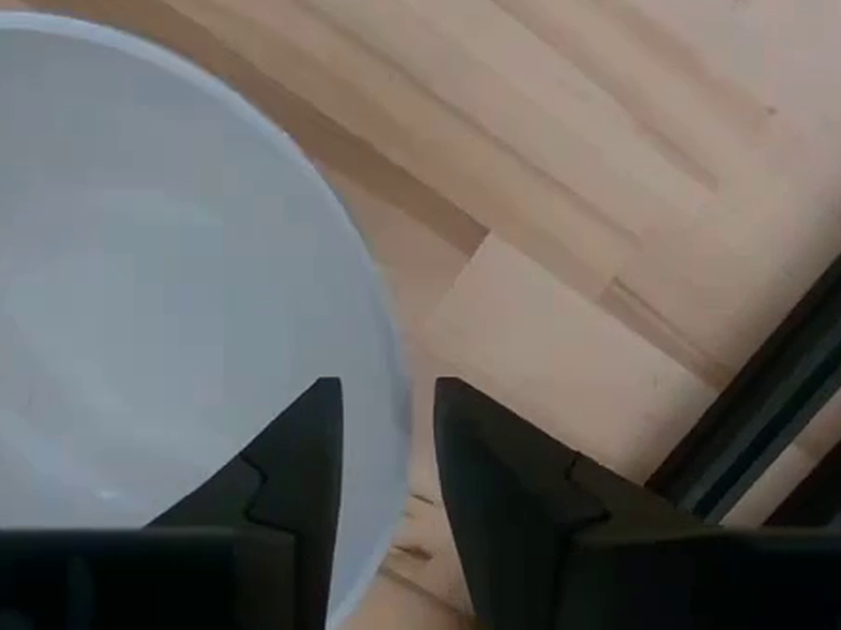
Prompt: Looking down the gripper's axis, how far ahead of the tips is the black frame rail? Tell me briefly.
Response: 11.2 cm forward.

Prompt: left or right of the jaws: the black frame rail
Tell me briefly.
Response: Right for the black frame rail.

